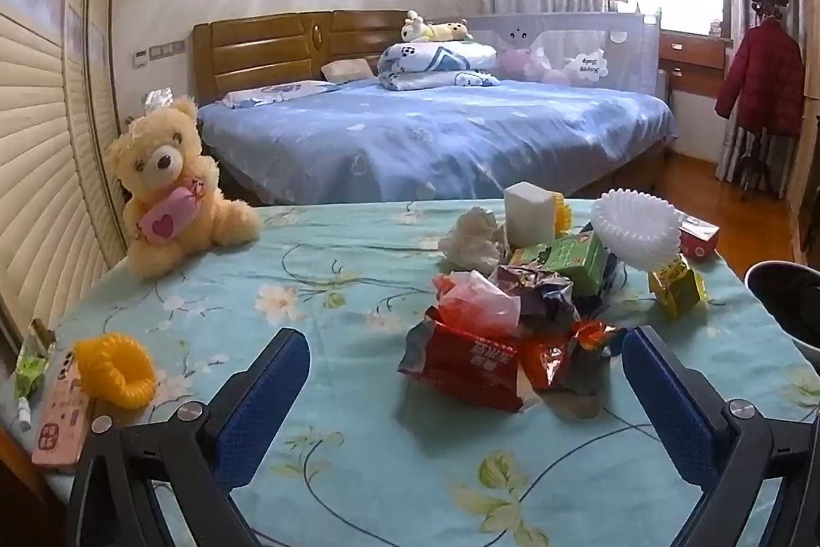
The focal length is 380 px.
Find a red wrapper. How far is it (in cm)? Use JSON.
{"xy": [468, 363], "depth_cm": 22.9}
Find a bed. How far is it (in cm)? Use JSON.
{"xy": [432, 133], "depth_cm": 67.7}
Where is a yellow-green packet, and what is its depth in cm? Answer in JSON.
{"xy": [677, 286], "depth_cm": 29.3}
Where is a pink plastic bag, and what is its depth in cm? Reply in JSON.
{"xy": [484, 302], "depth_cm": 24.0}
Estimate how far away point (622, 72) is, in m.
1.845
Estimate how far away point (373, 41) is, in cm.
241.3
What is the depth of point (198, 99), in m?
1.633
